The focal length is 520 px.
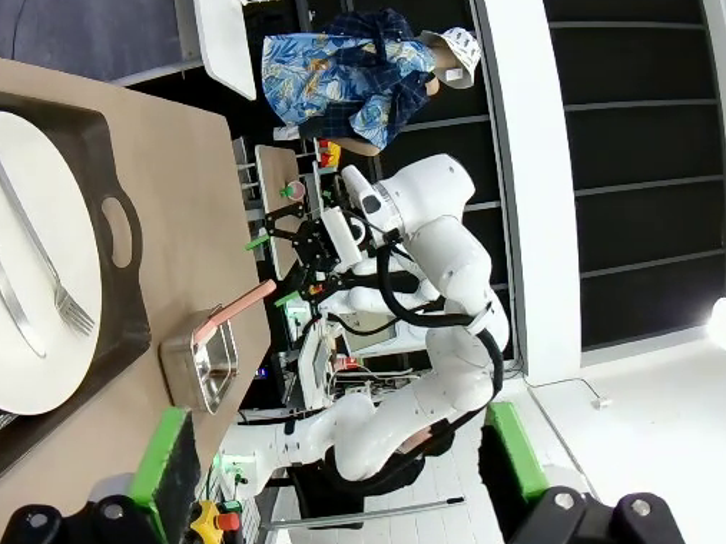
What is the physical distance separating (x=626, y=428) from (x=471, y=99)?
3.263m

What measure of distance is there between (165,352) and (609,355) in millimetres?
5431

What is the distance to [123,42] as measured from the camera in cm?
237.5

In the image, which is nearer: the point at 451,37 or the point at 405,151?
the point at 451,37

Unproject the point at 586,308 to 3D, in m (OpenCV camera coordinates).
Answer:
(2.348, 0.379, 5.130)

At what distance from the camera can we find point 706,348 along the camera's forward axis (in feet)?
15.796

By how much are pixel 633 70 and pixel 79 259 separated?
5406mm

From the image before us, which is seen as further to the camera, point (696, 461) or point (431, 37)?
point (696, 461)

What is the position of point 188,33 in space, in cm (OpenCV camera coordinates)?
(-44.6, -62.1, 120.1)

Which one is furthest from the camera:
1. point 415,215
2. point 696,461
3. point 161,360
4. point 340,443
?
point 696,461

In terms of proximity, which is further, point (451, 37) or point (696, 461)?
point (696, 461)

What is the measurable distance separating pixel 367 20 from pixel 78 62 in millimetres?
1270

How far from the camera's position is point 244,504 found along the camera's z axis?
1.229 meters

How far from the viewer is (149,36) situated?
8.901 feet

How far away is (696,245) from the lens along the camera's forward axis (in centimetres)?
498.7

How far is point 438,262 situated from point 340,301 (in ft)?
5.150

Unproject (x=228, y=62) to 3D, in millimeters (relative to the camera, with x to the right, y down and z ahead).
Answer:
(-366, -582, 1328)

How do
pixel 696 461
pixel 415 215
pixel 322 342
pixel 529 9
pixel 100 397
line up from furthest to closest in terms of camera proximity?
pixel 529 9 > pixel 696 461 > pixel 322 342 > pixel 415 215 > pixel 100 397

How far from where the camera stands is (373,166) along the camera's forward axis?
4763 mm

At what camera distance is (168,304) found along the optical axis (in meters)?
0.717

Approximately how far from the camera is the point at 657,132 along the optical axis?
15.281ft

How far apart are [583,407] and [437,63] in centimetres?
365.7

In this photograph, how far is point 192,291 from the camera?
2.703 ft
